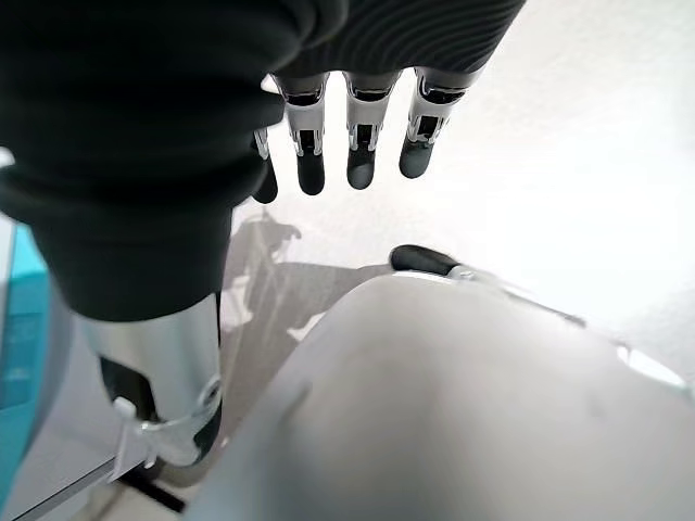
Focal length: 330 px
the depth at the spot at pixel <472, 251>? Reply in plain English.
The spot at pixel <472, 251> sits about 58.7 centimeters away.
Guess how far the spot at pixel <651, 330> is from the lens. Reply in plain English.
53.2 centimeters, roughly.
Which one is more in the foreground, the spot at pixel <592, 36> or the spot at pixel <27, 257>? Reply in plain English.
The spot at pixel <27, 257> is closer to the camera.
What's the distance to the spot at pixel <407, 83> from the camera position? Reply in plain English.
Roughly 59.5 centimeters.
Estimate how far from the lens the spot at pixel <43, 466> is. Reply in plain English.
46.7 centimeters from the camera.
